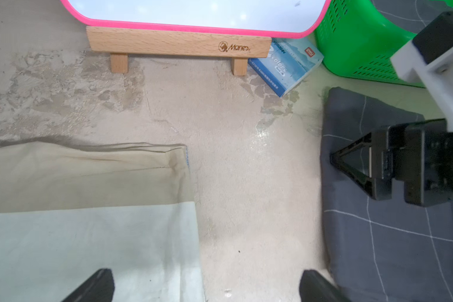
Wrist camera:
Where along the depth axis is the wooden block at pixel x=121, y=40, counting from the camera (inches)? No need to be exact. 8 inches
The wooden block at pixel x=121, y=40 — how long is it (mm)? 187 millimeters
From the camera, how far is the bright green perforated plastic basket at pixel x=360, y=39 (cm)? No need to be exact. 24 centimeters
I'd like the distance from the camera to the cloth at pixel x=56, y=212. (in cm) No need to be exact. 19 centimeters
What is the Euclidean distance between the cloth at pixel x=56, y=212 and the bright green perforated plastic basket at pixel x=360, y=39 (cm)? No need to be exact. 38 centimeters
